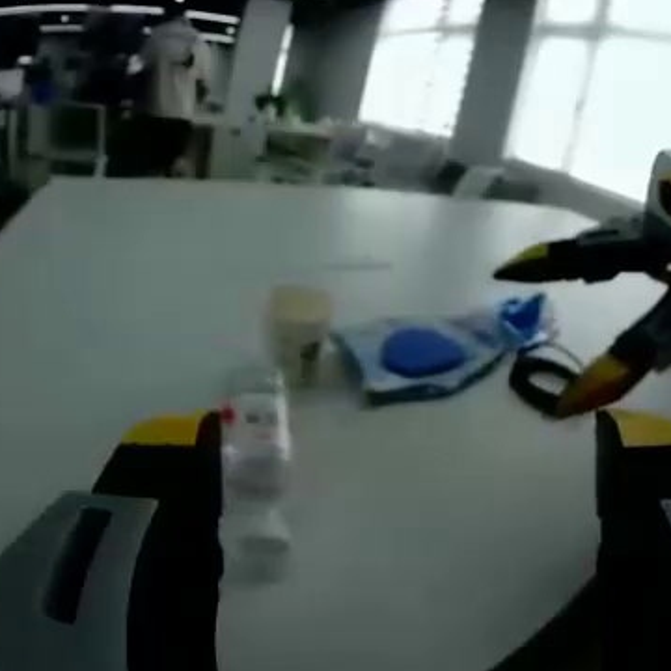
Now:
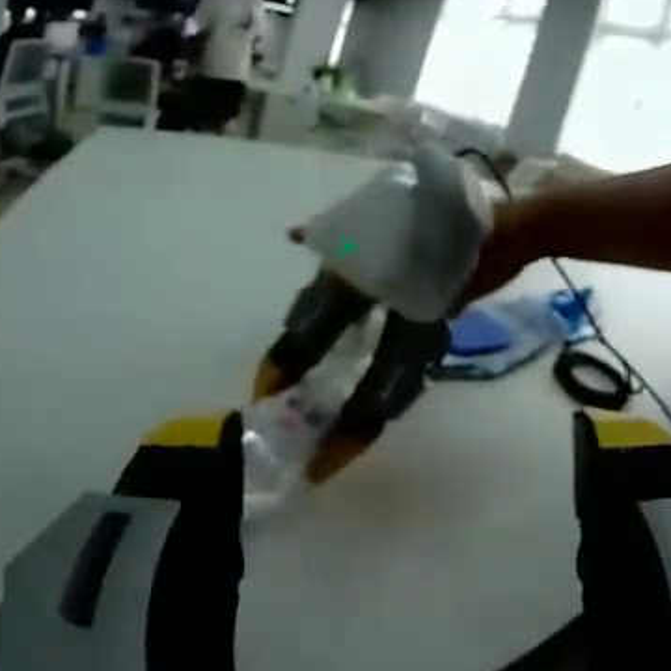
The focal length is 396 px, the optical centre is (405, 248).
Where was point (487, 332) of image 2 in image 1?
[440, 349]
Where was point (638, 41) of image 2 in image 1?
[577, 41]
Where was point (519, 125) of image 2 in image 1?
[463, 135]
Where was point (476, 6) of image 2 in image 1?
[413, 20]
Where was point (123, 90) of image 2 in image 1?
[72, 135]
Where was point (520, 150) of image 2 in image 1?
[467, 159]
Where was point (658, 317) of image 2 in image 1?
[616, 312]
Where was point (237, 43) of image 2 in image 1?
[180, 81]
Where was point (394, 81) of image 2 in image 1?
[337, 103]
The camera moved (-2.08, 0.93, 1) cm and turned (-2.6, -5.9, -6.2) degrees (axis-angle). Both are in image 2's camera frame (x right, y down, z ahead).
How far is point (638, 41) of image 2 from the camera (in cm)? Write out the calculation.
In image 1: (577, 41)
Lens distortion: too large to triangulate
Depth ≈ 224.1 cm
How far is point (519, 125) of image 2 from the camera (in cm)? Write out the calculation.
In image 1: (463, 135)
Lens distortion: too large to triangulate
Depth ≈ 330.2 cm
